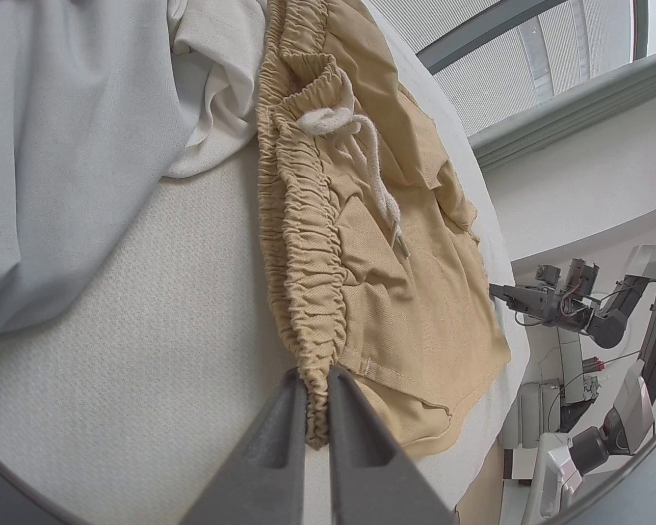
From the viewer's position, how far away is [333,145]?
125 millimetres

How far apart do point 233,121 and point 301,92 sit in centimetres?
3.6

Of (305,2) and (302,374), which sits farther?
(305,2)

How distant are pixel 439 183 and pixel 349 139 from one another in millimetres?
149

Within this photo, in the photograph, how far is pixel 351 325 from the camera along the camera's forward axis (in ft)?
0.334

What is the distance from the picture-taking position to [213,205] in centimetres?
10.4

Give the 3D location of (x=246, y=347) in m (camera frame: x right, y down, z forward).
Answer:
(-0.033, 0.035, 0.100)

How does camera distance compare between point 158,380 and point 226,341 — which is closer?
point 158,380

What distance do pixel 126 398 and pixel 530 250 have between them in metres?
2.227

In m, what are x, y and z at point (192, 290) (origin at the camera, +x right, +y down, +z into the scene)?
(-0.052, 0.012, 0.090)

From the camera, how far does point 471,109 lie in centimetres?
135.1

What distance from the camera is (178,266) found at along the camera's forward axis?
0.288 feet

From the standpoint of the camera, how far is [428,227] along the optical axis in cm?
25.6

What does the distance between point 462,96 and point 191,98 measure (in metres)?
1.756

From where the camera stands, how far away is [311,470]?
104 millimetres

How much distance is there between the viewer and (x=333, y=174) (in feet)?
0.404

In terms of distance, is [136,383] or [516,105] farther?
[516,105]

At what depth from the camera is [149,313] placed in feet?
0.250

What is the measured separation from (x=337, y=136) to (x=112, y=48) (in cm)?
11.0

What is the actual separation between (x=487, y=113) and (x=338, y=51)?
1.855 metres

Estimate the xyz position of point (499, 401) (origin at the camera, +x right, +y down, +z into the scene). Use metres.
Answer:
(0.313, 0.258, 0.389)

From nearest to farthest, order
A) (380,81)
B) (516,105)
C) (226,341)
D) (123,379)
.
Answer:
(123,379) < (226,341) < (380,81) < (516,105)

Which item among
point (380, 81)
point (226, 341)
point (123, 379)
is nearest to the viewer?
point (123, 379)
